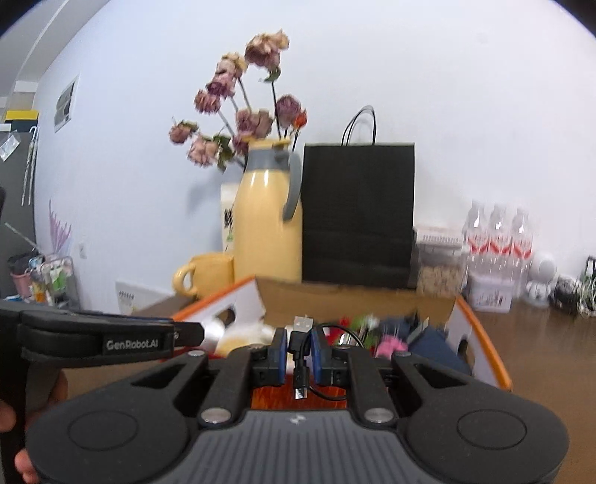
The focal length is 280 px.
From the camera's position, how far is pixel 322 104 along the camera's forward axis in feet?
2.119

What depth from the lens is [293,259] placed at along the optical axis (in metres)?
0.538

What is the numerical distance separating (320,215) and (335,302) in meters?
0.259

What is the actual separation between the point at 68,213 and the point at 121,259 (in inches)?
27.71

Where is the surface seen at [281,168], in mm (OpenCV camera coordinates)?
(-33, -190, 500)

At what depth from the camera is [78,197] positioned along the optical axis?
1.168 meters

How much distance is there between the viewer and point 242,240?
1.716 ft

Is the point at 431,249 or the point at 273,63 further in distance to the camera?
the point at 431,249

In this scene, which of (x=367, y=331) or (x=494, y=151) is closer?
(x=367, y=331)

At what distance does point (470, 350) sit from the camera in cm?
25.8

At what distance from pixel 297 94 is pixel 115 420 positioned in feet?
2.649

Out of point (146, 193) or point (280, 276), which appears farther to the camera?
point (146, 193)

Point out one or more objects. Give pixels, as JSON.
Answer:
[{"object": "black USB cable", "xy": [300, 354]}]

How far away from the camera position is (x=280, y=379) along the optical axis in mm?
93

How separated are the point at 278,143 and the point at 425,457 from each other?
517mm

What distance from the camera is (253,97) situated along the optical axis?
2.327 feet

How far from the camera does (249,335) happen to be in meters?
0.295

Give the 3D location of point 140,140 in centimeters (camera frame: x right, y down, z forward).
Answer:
(-64.5, -52.2, 90.7)
